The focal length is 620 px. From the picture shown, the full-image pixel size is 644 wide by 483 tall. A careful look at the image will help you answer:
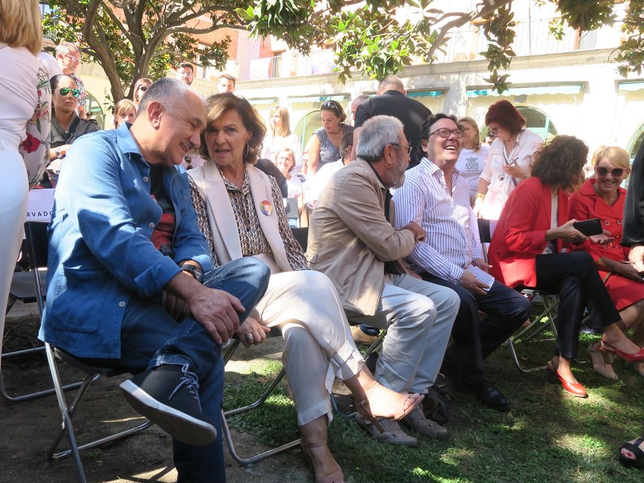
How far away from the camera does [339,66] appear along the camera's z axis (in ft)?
26.8

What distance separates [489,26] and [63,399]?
240 inches

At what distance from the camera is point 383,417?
2.84 meters

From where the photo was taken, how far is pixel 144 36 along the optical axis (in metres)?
13.5

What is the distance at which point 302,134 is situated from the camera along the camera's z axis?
1045 inches

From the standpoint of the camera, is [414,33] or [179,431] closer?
[179,431]

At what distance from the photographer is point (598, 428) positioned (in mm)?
3616

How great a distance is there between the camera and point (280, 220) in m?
3.29

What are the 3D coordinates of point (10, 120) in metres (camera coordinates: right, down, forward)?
(-1.21, -0.47, 2.39)

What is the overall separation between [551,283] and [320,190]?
8.18ft

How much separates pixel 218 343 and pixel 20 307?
129 inches

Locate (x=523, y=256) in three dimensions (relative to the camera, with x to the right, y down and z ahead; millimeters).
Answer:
(1400, 105, 4301)

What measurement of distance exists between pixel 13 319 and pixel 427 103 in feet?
60.8

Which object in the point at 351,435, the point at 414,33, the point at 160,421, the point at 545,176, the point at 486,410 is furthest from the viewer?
the point at 414,33

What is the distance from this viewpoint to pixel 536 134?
622 centimetres

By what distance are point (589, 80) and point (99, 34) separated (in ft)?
42.8

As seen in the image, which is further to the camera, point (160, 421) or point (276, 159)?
point (276, 159)

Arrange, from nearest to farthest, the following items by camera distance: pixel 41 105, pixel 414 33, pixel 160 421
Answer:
pixel 160 421 → pixel 41 105 → pixel 414 33

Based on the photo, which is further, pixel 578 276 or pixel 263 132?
pixel 578 276

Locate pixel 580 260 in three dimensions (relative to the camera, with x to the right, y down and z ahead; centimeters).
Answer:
(176, 13, 424)

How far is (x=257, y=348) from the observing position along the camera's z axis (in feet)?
14.7

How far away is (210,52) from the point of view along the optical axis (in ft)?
53.1

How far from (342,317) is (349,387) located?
33 cm
